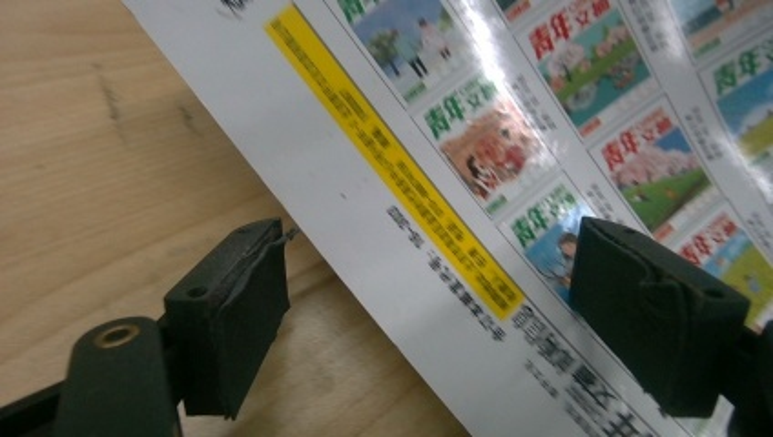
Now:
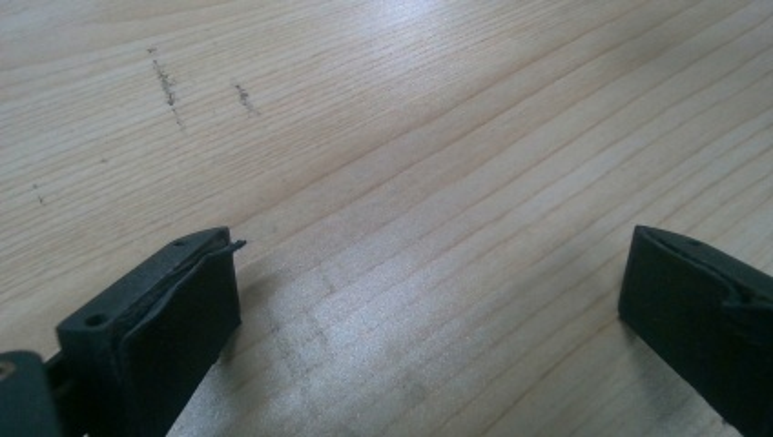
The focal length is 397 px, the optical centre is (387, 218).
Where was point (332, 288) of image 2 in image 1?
hidden
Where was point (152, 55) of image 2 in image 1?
[97, 71]
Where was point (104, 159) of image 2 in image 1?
[41, 165]
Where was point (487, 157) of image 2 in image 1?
hidden
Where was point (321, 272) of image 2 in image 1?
hidden
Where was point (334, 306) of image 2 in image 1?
hidden
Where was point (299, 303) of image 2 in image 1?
hidden
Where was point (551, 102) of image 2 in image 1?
hidden
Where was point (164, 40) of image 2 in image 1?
[112, 58]
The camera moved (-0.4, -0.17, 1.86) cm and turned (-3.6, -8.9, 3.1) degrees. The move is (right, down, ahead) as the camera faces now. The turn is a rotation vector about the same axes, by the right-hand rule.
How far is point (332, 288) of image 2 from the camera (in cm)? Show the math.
Match in image 1: hidden, so can't triangulate
Depth ≈ 9.9 cm
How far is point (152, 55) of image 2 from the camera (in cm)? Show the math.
Match in image 1: (97, 71)
Lens distortion: small
Corrected for the turn = (97, 71) rotated by (3.6, 8.9, -3.1) degrees = (170, 71)
Parallax in x = 170 - 152 = 18 px
Pixels from centre = 170 - 387 = -217 px
Depth = (focal length * move right - pixels from centre * move ahead) / parallax = (397 * (-0.4) - (-217) * 1.86) / 18 = (-158.8 - (-403.62)) / 18 = 244.82 / 18 = 13.6 cm
